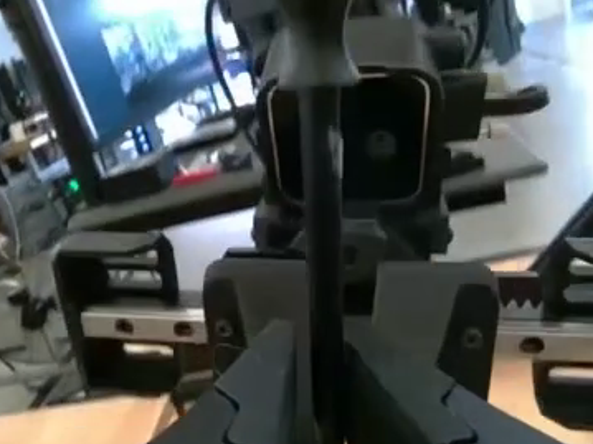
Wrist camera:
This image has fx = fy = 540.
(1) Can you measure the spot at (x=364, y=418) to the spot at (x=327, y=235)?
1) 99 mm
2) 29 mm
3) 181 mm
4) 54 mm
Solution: 2
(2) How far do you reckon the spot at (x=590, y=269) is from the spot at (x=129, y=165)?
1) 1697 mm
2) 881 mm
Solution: 2
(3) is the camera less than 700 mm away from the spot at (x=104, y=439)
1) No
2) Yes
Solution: 2
